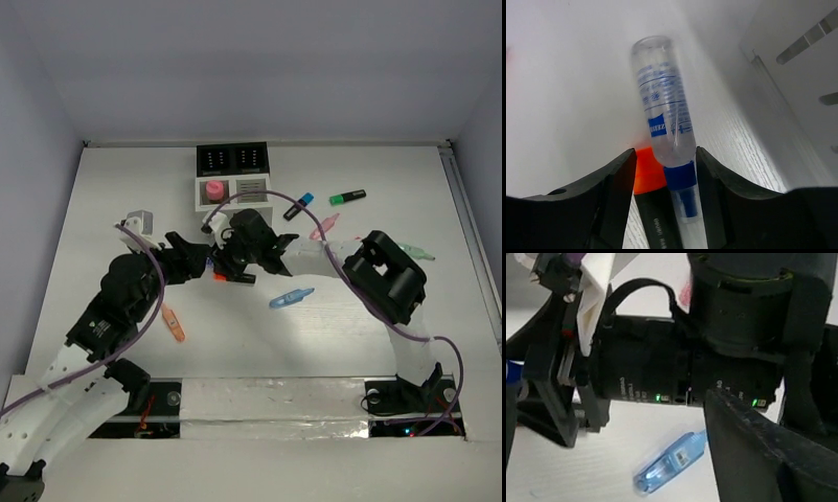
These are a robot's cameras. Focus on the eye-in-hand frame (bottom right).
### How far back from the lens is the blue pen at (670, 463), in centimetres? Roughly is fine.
Its depth is about 42 cm.

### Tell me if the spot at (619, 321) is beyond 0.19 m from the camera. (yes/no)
yes

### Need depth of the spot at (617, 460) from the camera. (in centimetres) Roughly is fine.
40 cm.

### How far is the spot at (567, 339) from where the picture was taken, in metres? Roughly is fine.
0.25 m.

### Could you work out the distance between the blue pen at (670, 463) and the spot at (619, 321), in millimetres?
roughly 197 mm

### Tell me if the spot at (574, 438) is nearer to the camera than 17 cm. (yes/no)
no

